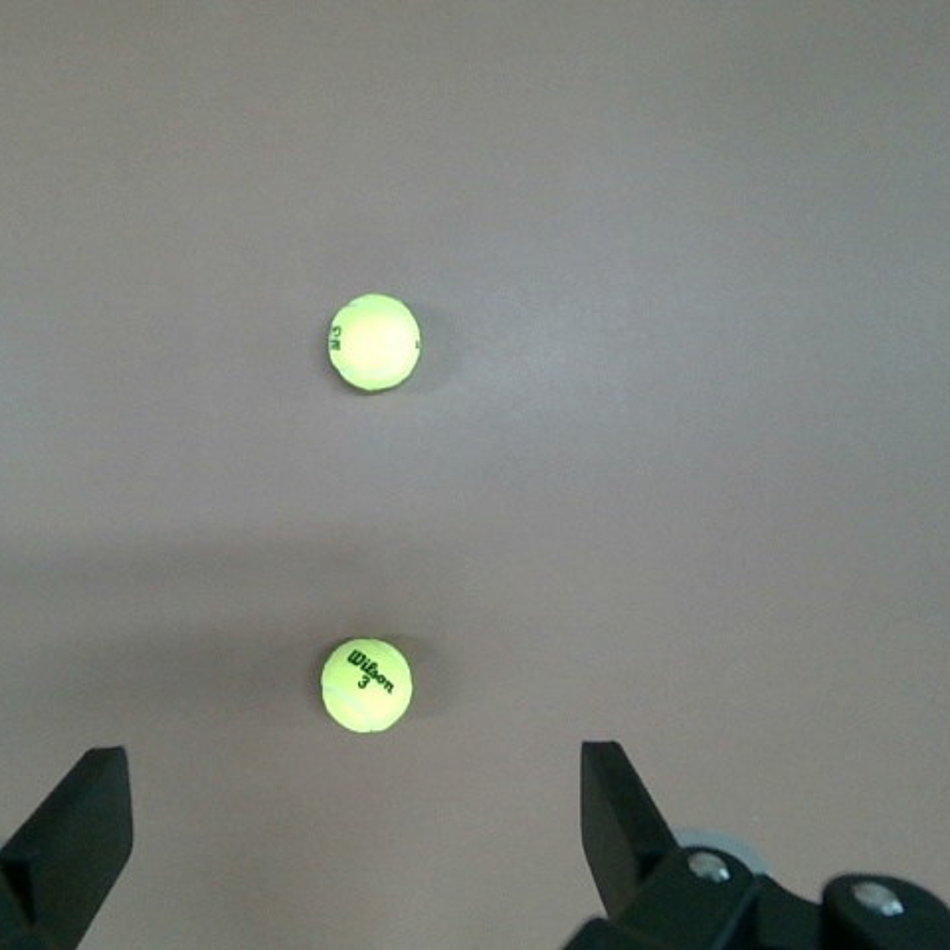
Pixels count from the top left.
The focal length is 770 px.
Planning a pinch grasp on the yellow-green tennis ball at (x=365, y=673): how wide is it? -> I'd say 6 centimeters.
